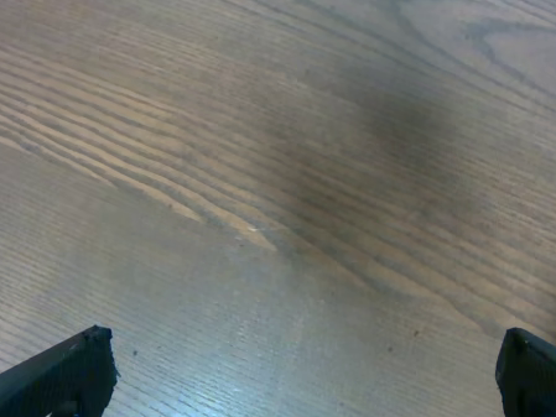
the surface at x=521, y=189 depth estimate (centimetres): 31.2
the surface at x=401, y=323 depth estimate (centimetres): 28.7
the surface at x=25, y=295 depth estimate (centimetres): 30.0
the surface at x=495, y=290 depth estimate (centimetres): 29.2
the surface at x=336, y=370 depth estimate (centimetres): 28.0
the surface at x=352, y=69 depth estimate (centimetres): 34.4
